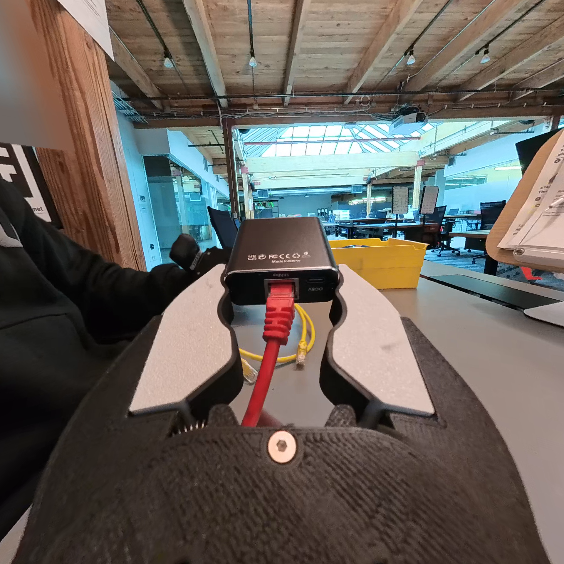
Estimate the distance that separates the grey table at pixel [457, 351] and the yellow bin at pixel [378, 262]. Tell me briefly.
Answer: Straight line: 26.9 cm.
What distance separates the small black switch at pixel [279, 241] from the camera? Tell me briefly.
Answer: Around 12.4 cm.
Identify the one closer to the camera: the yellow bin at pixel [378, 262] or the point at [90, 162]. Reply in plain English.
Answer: The yellow bin at pixel [378, 262], by the look of it.
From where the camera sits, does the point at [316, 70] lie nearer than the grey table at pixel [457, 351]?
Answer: no
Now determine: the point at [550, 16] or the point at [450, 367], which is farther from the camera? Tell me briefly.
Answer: The point at [550, 16], I'd say.
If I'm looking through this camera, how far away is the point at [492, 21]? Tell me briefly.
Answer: Close to 302.0 cm.
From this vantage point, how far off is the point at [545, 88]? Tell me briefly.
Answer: Approximately 469.9 cm.
